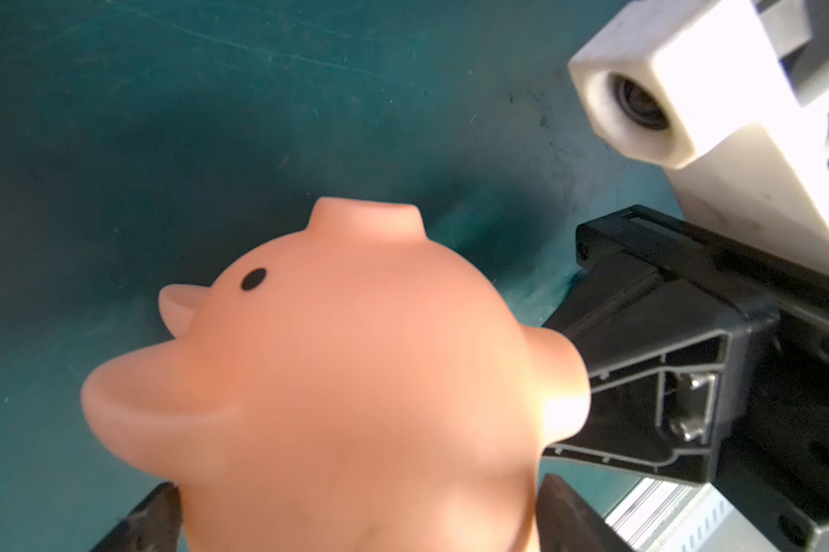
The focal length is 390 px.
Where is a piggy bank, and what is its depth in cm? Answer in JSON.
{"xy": [348, 407], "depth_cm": 7.7}
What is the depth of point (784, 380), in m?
0.12
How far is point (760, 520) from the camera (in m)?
0.12
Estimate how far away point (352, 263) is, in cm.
8.9
